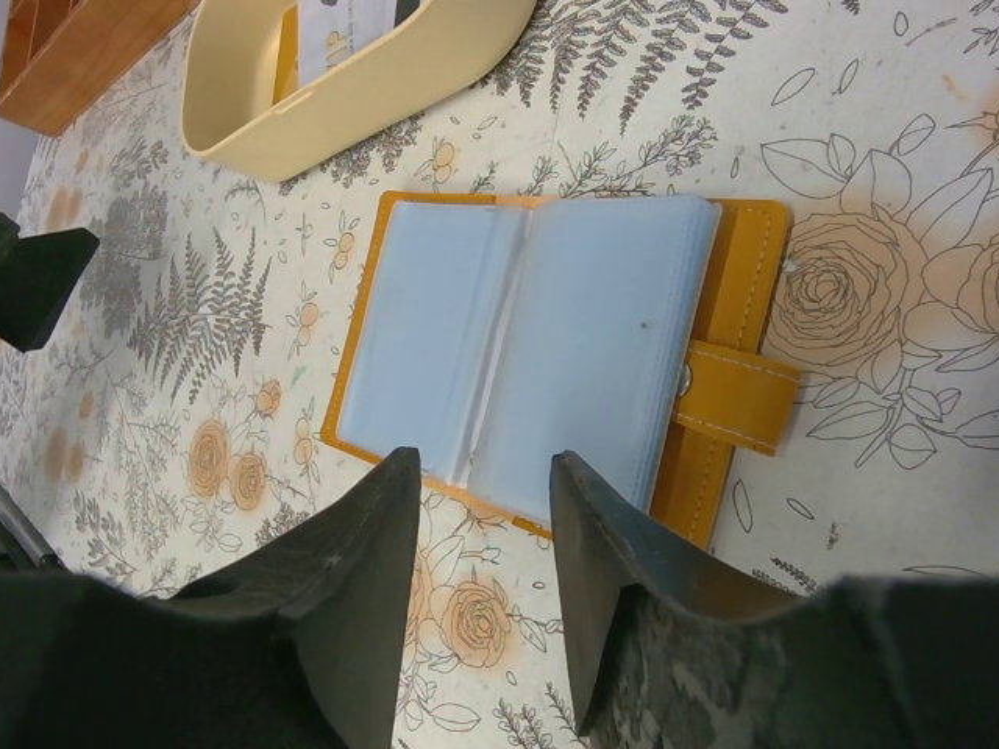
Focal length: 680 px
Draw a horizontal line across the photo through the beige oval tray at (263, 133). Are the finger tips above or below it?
below
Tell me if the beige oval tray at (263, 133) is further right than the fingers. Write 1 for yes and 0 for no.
0
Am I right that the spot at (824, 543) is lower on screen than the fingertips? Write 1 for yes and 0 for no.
1
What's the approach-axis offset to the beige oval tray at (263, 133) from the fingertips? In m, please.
0.179 m
